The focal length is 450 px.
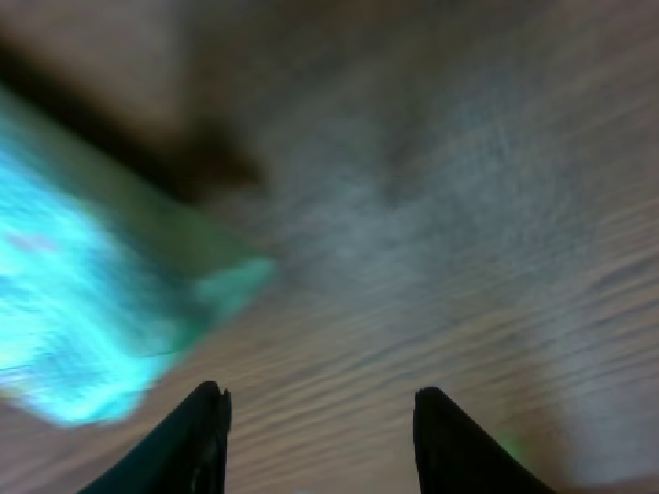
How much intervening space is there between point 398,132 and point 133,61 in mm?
55

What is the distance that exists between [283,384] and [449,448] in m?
0.097

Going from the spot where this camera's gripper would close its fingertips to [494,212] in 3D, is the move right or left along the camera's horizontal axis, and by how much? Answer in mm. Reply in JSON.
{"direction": "right", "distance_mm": 40}

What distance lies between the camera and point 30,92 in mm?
91

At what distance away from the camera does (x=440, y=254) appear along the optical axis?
0.390 ft

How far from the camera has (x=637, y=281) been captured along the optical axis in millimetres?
126

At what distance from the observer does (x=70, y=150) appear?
0.099 meters

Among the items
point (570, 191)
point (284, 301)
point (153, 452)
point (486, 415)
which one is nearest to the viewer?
point (153, 452)

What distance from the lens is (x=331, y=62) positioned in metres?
0.086

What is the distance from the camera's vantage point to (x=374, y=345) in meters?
0.145

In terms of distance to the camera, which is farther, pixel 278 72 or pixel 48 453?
pixel 48 453

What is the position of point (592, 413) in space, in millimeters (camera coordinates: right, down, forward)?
(104, 66, 175)

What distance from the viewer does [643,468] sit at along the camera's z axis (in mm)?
210

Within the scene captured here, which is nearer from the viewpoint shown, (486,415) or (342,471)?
(486,415)

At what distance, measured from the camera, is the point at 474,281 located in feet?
0.413

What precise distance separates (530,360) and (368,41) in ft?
0.391

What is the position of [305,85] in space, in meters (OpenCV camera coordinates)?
(-0.005, -0.032, 0.089)

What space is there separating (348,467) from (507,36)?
193 mm

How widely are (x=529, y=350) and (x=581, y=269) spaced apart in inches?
1.48

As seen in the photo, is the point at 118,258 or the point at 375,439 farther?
the point at 375,439

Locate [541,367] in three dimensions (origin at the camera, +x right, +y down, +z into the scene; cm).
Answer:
(7.4, 4.2, 15.3)

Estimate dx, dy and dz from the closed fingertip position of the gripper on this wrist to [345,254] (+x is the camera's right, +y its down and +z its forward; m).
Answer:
(0.004, -0.032, 0.024)

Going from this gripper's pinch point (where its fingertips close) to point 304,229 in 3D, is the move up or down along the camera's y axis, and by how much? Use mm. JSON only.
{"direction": "up", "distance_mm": 39}

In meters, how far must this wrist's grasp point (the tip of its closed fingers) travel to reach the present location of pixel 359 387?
0.070

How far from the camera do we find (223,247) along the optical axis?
11.8cm

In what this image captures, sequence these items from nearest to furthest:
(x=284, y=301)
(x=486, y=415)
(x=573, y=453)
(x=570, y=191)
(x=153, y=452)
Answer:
1. (x=153, y=452)
2. (x=570, y=191)
3. (x=284, y=301)
4. (x=486, y=415)
5. (x=573, y=453)

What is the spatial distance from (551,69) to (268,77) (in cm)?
5.6
